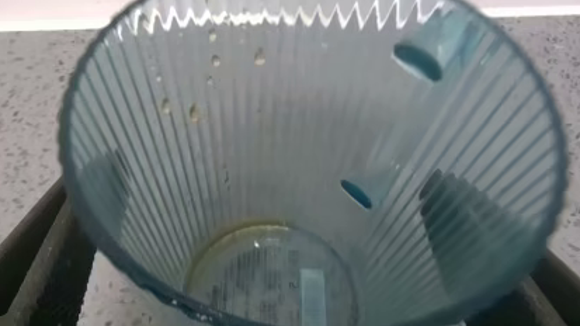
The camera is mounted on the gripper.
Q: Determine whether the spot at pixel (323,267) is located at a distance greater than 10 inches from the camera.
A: no
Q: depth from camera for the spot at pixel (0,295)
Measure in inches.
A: 2.9 inches
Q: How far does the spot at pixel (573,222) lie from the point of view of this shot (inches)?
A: 7.9 inches
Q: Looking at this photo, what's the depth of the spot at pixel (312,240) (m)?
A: 0.178 metres
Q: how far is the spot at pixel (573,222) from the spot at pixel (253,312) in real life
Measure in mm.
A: 138 millimetres
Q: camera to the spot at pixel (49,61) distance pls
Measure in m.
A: 0.231 metres
